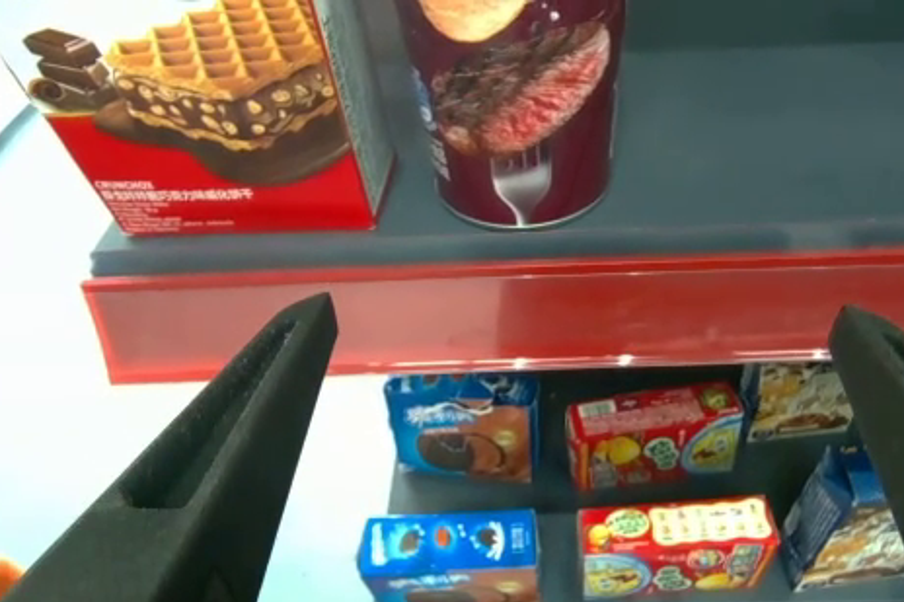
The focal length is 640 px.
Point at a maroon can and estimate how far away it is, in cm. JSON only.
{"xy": [513, 57], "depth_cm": 17.9}
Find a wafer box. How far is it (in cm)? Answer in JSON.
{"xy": [205, 96], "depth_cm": 18.7}
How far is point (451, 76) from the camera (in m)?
0.185
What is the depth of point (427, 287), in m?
0.219
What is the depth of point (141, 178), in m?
0.207
